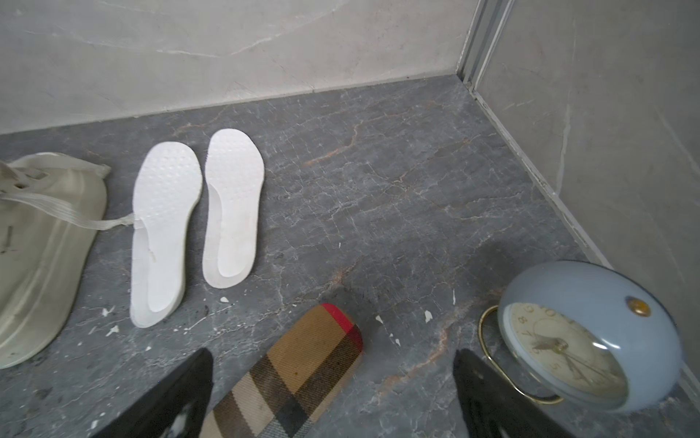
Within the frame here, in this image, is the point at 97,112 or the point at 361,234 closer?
the point at 361,234

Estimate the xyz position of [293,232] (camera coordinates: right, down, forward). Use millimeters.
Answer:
(-53, 15, 295)

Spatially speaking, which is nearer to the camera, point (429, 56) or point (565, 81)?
point (565, 81)

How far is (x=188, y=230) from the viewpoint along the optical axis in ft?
1.010

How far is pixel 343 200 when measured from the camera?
0.315 metres

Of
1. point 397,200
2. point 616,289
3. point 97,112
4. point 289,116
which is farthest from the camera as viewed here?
point 97,112

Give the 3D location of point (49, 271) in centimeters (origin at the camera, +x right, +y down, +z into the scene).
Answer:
(-29.5, 5.0, 25.0)

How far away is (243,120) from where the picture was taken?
410 millimetres

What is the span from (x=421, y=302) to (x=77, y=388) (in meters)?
0.328

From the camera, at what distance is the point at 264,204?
1.045 ft

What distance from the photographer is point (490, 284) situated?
25.1 centimetres

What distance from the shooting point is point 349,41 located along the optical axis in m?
0.415

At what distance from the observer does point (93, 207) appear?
31.7 centimetres

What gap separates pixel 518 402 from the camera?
0.209ft

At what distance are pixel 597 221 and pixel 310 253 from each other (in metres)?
0.357

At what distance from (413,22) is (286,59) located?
8.67 inches

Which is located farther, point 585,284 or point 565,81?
point 565,81

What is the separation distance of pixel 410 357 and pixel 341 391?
67 millimetres

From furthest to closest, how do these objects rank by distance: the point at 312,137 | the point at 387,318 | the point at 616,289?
the point at 312,137, the point at 387,318, the point at 616,289

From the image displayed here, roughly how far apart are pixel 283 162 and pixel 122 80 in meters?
0.317

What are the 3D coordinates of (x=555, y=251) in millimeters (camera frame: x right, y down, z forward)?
(237, 32, 266)

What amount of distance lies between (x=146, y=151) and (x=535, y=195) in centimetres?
55.7

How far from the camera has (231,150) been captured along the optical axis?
1.187 feet
